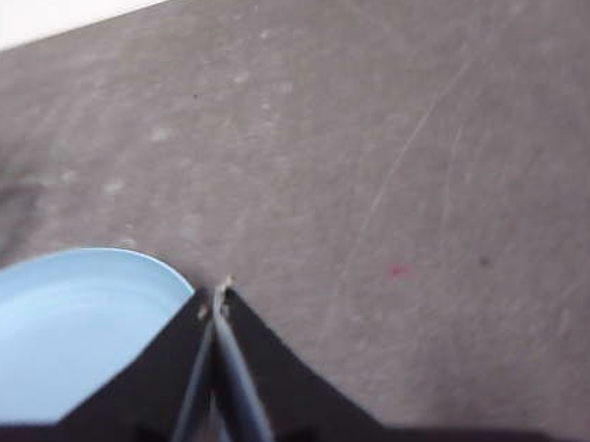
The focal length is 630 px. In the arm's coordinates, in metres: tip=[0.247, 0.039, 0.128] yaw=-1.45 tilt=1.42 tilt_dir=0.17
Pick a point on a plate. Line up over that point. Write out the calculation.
Plate: pixel (23, 343)
Going straight down, the gripper lands: below the picture
Offset right in the picture ≈ -0.139 m
Offset up in the picture ≈ 0.139 m
Picture right, in the arm's axes = (cos(yaw), sin(yaw)) = (cos(-1.45), sin(-1.45)) = (0.121, -0.993)
Picture up, in the arm's axes = (-sin(yaw), cos(yaw)) = (0.993, 0.121)
Move = offset right · picture right + offset up · picture up = -0.139 · (0.121, -0.993) + 0.139 · (0.993, 0.121) = (0.121, 0.155) m
Target = tip + move = (0.247, 0.039) + (0.121, 0.155) = (0.368, 0.194) m
Distance to move = √(0.121² + 0.155²) = 0.197 m
Already lined up (within 0.02 m)? 0.197 ≥ 0.02, so no
